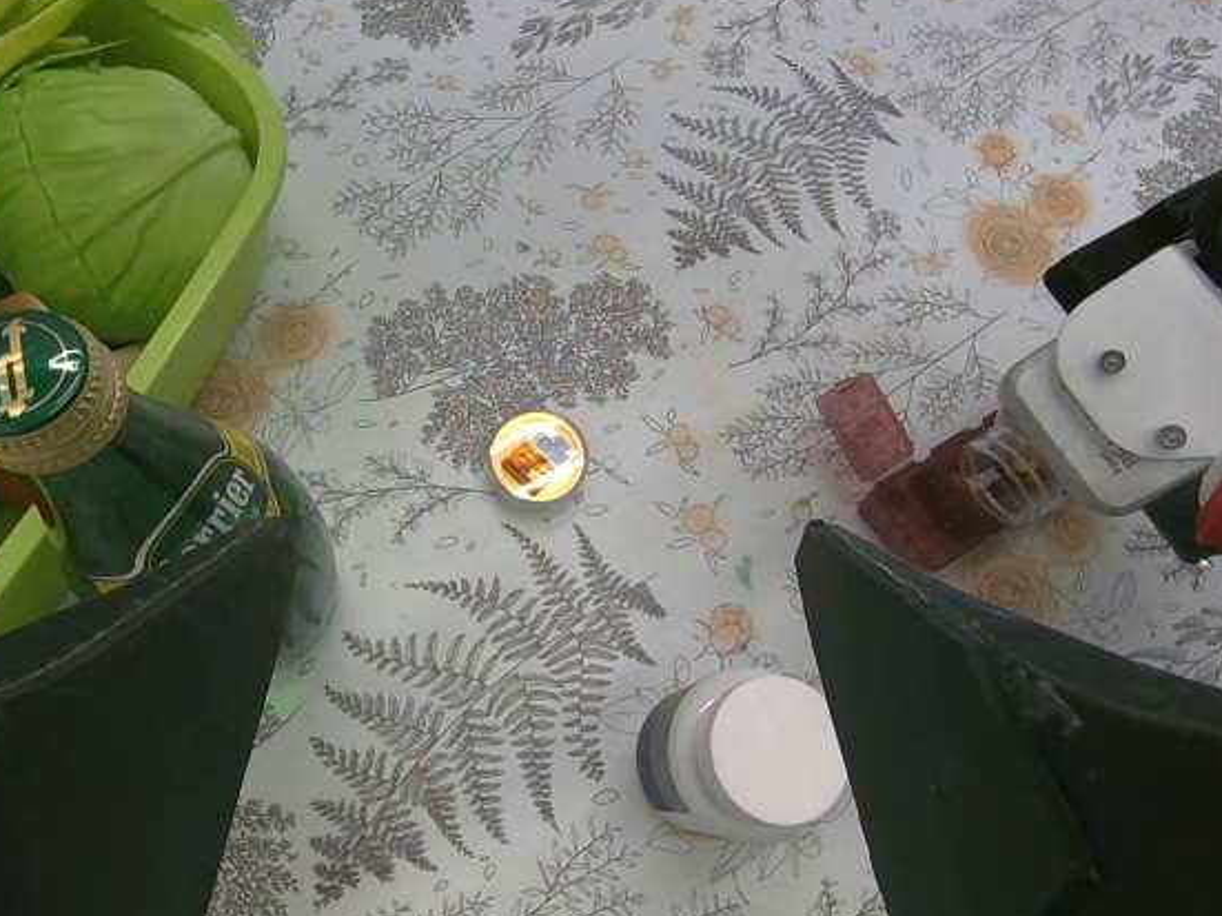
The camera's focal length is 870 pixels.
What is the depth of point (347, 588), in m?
0.32
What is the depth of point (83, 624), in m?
0.10
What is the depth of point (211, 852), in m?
0.12
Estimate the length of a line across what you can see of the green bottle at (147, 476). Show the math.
Actual size ≈ 5.0 cm
Endpoints: (74, 588), (189, 412)
Size in pixels = √((189 - 74)² + (588 - 412)²) = 210 px
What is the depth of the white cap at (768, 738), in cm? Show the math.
Actual size ≈ 3.7 cm
Endpoints: (752, 682), (793, 825)
Size in pixels = √((793 - 752)² + (825 - 682)²) = 149 px
Distance = focal length · actual size / size in pixels = 870 · 3.7 / 149 = 21.6 cm
